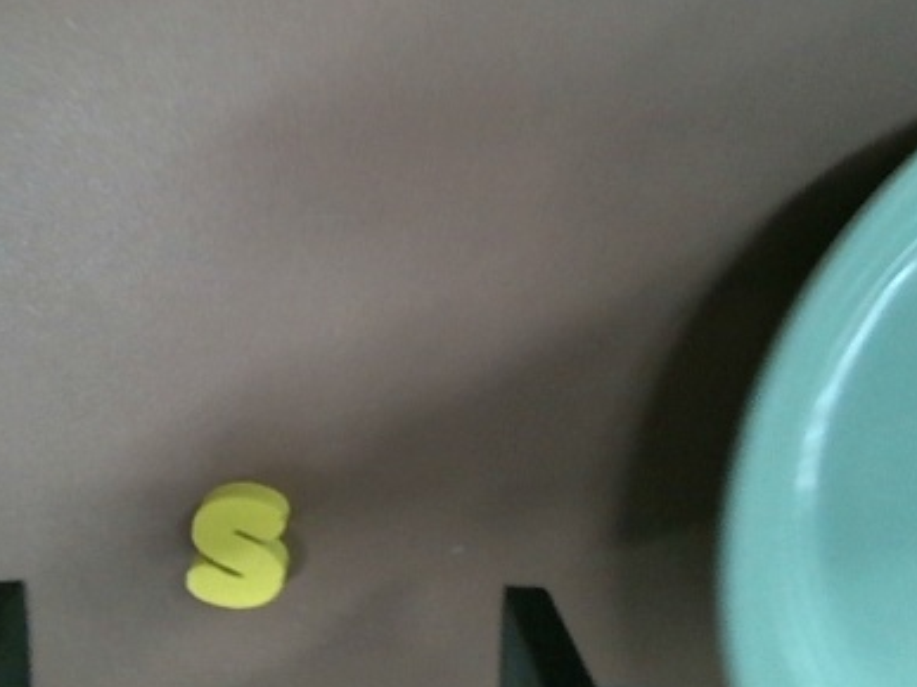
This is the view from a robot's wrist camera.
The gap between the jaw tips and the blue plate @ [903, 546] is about 127 millimeters.
